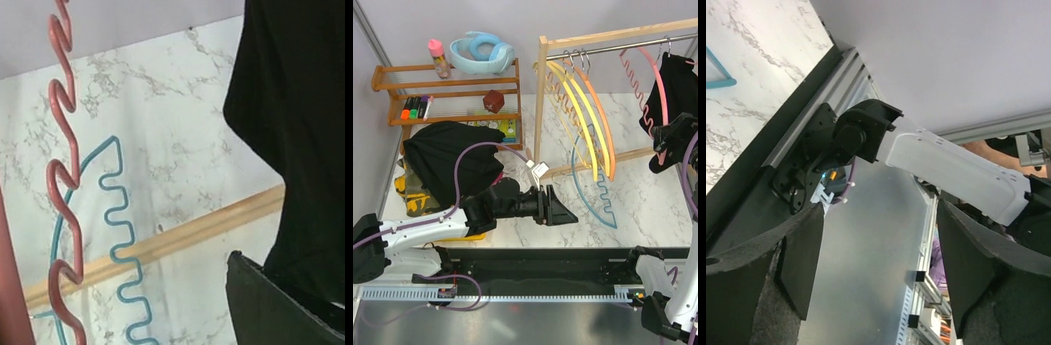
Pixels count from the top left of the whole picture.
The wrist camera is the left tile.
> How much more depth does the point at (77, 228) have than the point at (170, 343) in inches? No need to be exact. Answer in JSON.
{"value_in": 3}
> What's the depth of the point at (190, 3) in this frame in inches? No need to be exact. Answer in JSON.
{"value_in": 29}
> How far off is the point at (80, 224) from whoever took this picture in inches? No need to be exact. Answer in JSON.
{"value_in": 24}
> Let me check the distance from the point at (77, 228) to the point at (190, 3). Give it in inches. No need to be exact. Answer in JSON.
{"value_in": 16}
